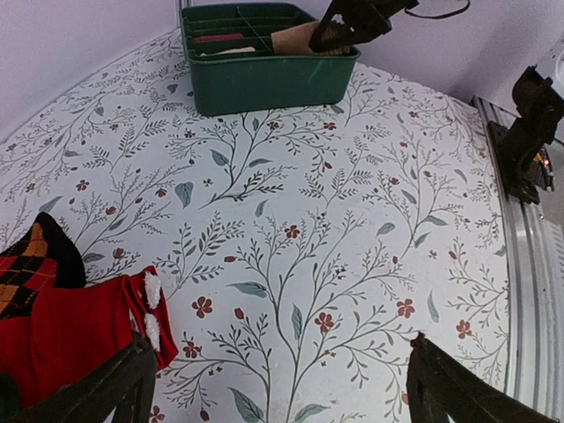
Estimate how far from the lens the argyle sock @ (32, 264) is.

approx. 20.8 centimeters

The socks @ (295, 36) is how far from the red sock @ (70, 339)?

approx. 39.6 centimeters

In terms of depth, which comes first from the camera: the red sock @ (70, 339) or the socks @ (295, 36)?

the red sock

Please identify which of pixel (245, 352) and the bin @ (264, 83) is nearest the camera.

pixel (245, 352)

What depth would a depth sensor at the camera report for pixel (202, 115)?

approx. 37.7 centimeters

When you look at this picture and think about how far things are from the camera, which would you say is nearer, pixel (321, 152) or pixel (159, 330)?

pixel (159, 330)

How far off is pixel (29, 266) from whoever took this picture?

approx. 20.7 centimeters

Quick one: depth of pixel (263, 252)?

approx. 25.7 centimeters

